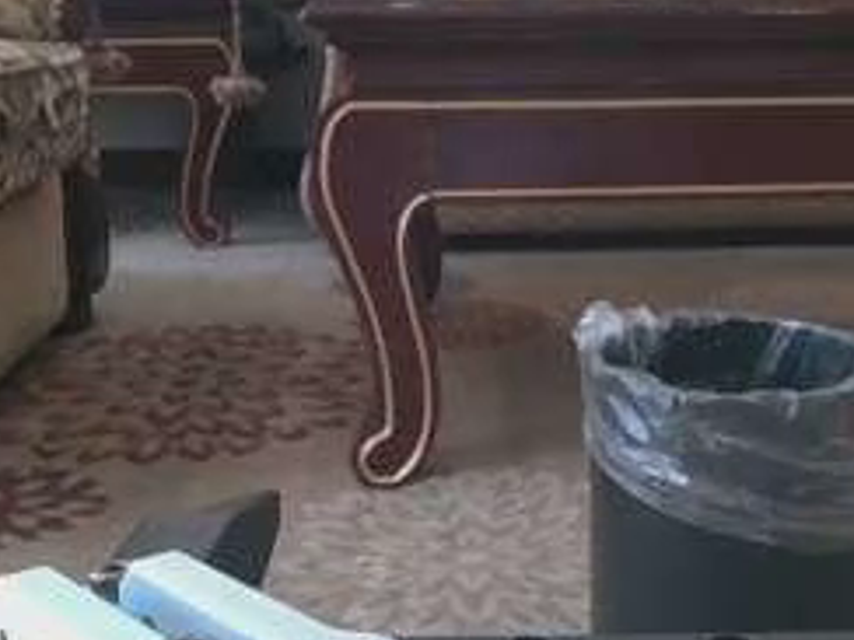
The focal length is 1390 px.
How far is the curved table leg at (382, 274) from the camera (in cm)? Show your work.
Physical size ≈ 37.9 cm
Edge pixels: (356, 121), (417, 473)
Apparent size = sqrt((417 - 356)^2 + (473 - 121)^2) = 357 px
Depth = focal length * physical size / apparent size = 1390 * 37.9 / 357 = 147.6 cm
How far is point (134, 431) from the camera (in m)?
1.626
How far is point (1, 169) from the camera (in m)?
1.498
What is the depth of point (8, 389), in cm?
178.8
